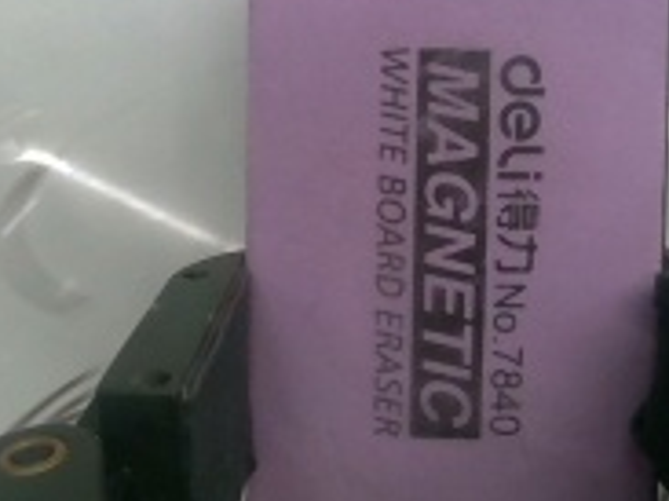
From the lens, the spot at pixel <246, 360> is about 0.10 metres away.
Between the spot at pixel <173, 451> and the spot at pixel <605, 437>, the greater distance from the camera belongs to the spot at pixel <605, 437>.
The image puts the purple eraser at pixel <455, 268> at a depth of 0.09 metres.
